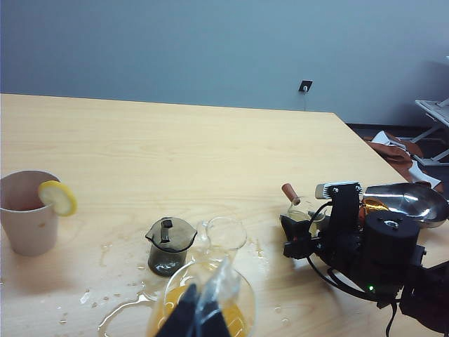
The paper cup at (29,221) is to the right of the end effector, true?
no

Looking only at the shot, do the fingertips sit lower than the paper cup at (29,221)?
Yes.

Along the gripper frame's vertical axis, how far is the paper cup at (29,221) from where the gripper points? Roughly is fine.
Move the gripper 15 cm down.

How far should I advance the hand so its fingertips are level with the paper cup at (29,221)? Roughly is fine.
23 cm or so.

